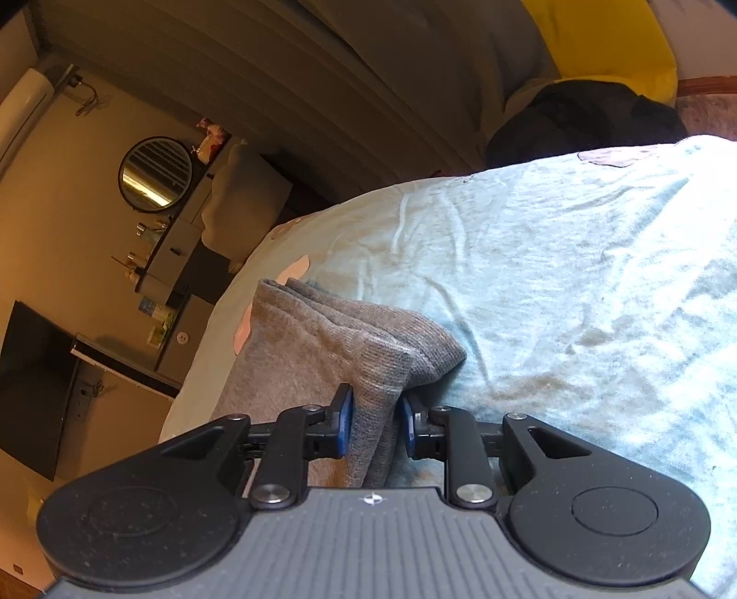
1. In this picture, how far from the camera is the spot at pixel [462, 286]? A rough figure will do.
18 cm
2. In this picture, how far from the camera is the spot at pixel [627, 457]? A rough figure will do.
8 cm
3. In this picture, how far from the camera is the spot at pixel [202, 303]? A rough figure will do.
141 cm
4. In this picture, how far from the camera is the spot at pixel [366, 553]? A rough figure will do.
4 cm
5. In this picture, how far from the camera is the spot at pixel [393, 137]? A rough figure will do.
103 cm
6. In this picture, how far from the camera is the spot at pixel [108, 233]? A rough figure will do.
142 cm
